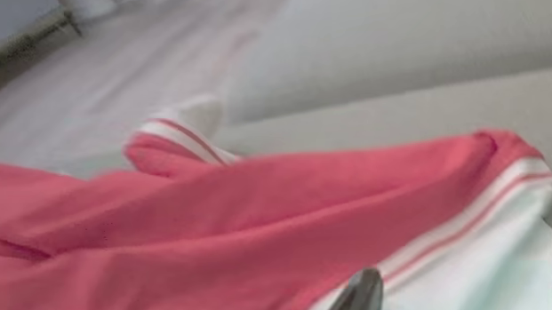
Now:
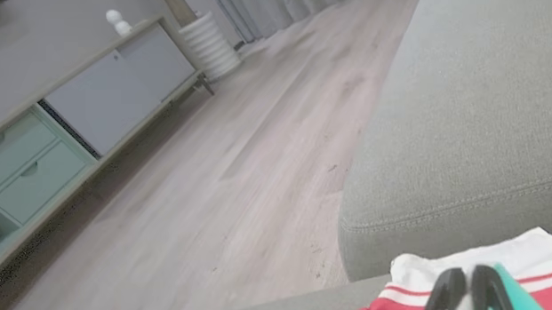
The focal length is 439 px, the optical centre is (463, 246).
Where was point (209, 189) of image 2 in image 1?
[70, 123]
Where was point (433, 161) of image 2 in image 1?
[322, 51]
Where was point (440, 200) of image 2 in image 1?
[325, 79]
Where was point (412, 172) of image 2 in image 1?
[303, 58]
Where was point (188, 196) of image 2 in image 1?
[43, 129]
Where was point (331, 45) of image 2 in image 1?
[224, 3]
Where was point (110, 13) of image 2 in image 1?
out of view
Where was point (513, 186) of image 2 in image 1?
[387, 72]
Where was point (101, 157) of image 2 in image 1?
out of view
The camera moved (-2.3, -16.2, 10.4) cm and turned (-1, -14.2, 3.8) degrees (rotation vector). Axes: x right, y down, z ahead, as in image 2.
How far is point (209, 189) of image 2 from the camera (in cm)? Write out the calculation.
In image 1: (70, 123)
Lens distortion: too large to triangulate
Estimated depth ≈ 163.8 cm
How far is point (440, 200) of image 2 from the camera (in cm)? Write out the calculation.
In image 1: (325, 79)
Lens distortion: small
Without the rotation = (325, 79) rotated by (1, 14.2, -3.8) degrees = (427, 84)
Disparity in y = 84 - 200 = -116 px
Pixels from centre = 84 - 246 = -162 px
Depth = (focal length · move down - pixels from centre · move ahead) / disparity = (439 · (-16.2) - (-162) · 10.4) / (-116) = (-7111.8 - (-1684.8)) / (-116) = -5427 / (-116) = 46.8 cm
